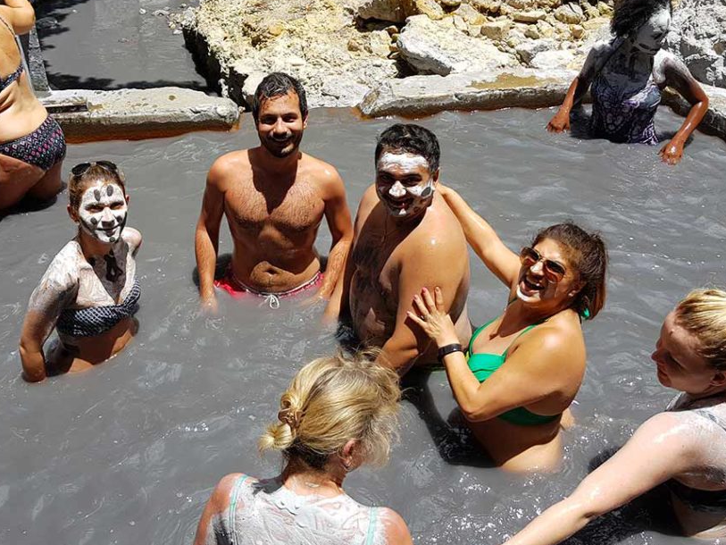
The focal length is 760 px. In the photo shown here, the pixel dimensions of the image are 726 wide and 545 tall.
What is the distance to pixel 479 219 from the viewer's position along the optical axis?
12.1 feet

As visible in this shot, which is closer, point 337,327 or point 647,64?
point 337,327

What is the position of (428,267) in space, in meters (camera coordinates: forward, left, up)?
(3.28, -0.28, 0.02)

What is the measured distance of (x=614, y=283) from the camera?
15.4 ft

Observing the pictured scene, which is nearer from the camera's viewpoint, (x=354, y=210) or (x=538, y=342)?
(x=538, y=342)

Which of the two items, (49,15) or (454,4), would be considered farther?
(49,15)

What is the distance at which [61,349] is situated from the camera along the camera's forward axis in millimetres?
3766

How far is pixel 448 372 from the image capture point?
3149 millimetres

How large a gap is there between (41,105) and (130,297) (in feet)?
7.68

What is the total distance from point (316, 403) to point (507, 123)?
4.90 metres

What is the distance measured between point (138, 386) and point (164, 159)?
2.59 m

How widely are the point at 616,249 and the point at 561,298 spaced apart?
7.06ft

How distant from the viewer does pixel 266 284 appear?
4339mm

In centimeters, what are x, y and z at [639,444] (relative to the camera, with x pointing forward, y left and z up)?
(267, -97, -60)

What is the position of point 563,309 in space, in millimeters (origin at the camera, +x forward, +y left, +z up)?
(3065, -801, -149)

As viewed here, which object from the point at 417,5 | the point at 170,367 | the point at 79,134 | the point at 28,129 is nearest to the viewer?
the point at 170,367

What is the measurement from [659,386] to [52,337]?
320cm

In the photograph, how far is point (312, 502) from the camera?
7.06 ft

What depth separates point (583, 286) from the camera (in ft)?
9.87

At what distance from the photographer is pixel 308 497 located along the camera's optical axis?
2.16 meters

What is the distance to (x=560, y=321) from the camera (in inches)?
117

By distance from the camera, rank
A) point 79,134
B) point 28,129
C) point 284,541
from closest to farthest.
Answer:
point 284,541 → point 28,129 → point 79,134

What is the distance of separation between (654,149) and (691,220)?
105 centimetres
